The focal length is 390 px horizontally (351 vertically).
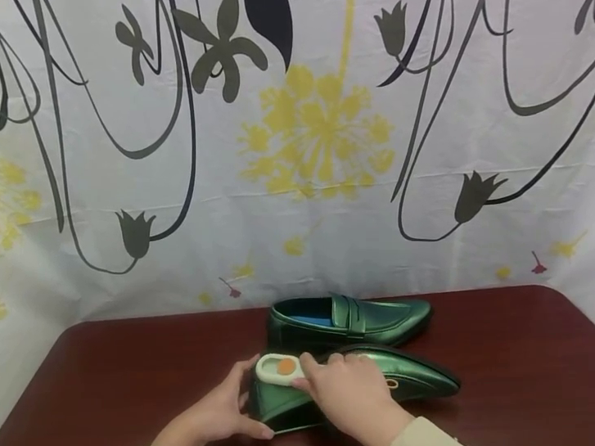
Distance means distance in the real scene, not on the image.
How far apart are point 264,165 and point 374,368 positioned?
36.2 cm

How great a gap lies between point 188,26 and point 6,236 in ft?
1.505

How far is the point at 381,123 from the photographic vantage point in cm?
59.6

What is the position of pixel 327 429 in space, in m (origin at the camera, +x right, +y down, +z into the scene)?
(0.041, 0.324, 0.559)

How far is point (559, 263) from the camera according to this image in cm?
76.7

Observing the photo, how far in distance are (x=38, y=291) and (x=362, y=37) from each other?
0.713m

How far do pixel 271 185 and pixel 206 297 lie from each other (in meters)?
0.298

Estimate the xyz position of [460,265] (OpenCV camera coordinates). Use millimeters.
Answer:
(315, 91, 792)

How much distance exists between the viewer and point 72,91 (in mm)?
541

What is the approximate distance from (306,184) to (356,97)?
0.553 feet

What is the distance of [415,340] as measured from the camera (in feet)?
2.348

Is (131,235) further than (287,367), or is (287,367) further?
(131,235)

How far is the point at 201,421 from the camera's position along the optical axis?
18.60 inches

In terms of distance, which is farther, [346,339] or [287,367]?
[346,339]

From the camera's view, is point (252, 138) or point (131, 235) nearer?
point (252, 138)

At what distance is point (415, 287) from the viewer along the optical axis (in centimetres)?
79.7

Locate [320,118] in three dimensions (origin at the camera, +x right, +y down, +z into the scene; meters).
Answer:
(0.035, -0.175, 0.591)

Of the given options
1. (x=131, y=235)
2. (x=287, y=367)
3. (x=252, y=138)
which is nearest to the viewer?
(x=287, y=367)

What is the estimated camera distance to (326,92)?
569 mm

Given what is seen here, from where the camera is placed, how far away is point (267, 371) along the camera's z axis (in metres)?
0.539

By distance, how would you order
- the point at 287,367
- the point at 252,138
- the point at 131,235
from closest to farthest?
1. the point at 287,367
2. the point at 252,138
3. the point at 131,235

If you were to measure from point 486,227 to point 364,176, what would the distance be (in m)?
0.267

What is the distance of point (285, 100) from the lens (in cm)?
57.7
